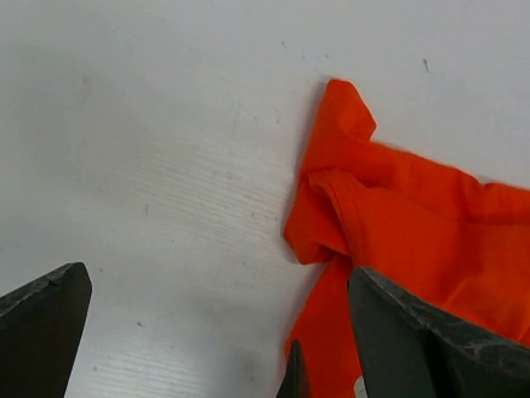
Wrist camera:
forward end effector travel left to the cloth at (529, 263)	12.7 centimetres
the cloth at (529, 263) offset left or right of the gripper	right: 23.3 centimetres
